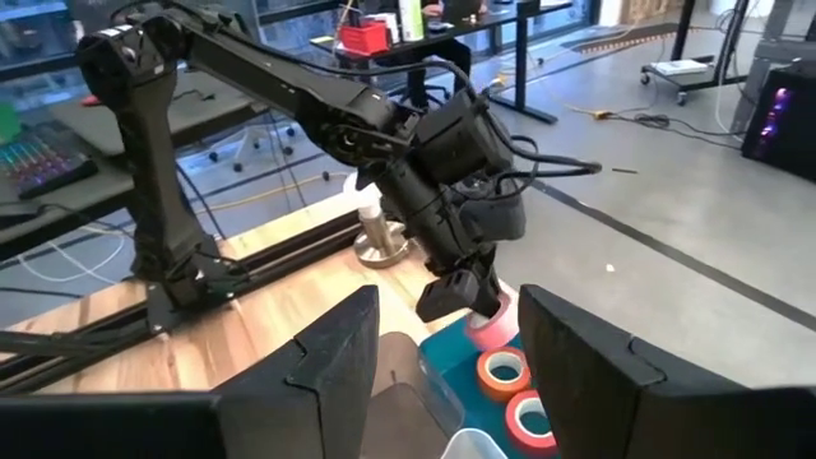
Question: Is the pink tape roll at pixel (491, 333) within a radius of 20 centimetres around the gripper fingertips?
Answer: No.

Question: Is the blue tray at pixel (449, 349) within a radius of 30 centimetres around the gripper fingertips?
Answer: No.

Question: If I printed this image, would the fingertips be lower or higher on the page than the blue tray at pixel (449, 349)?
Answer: Higher.

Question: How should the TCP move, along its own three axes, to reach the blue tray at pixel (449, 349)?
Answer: 2.9 centimetres right / 25.4 centimetres down / 31.6 centimetres forward.

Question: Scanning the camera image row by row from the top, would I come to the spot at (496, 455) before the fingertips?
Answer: No.

